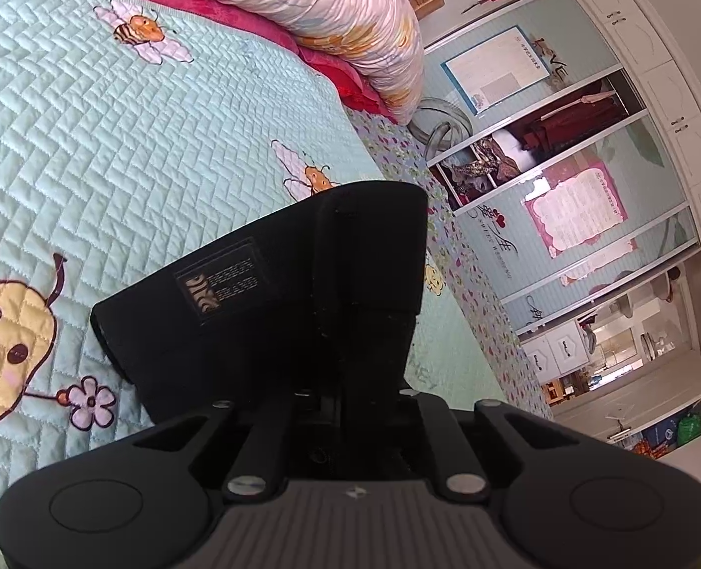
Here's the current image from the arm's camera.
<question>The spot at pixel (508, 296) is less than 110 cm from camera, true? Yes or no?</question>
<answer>no</answer>
